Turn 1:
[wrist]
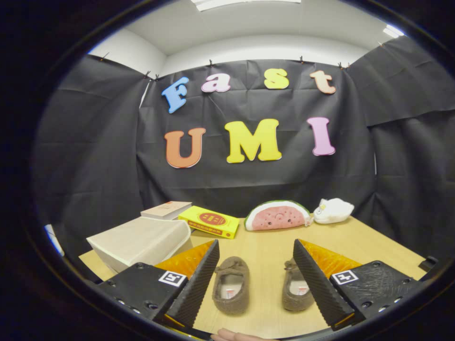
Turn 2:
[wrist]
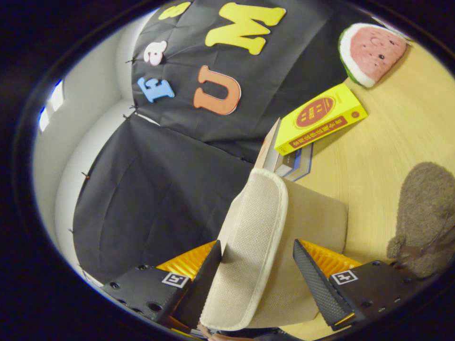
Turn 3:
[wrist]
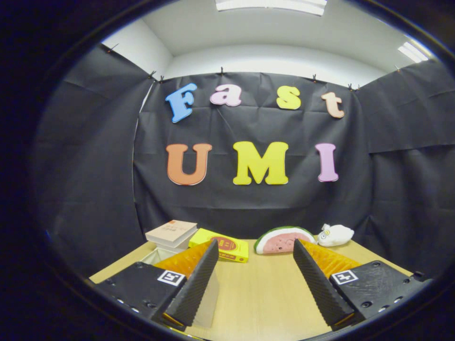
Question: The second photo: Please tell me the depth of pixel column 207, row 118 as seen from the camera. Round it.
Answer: About 98 centimetres.

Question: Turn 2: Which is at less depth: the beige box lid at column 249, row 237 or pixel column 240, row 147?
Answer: The beige box lid at column 249, row 237 sits closer.

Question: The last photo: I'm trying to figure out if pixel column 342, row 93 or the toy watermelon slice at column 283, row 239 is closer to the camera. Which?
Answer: The toy watermelon slice at column 283, row 239 is in front.

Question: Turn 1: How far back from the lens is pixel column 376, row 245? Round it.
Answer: It's roughly 25 centimetres from the lens.

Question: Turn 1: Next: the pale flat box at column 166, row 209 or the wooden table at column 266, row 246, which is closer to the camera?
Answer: The wooden table is closer.

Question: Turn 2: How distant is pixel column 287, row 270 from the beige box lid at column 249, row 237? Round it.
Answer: roughly 6 centimetres

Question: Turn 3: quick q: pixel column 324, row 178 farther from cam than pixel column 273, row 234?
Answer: yep

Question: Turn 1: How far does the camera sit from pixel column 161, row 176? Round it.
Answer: The camera is 109 centimetres from pixel column 161, row 176.

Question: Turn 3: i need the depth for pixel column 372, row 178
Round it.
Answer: 77 centimetres or so.

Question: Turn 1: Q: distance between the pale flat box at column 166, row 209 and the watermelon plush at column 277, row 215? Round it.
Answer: roughly 53 centimetres

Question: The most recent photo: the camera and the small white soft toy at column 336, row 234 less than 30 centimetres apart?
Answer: nope

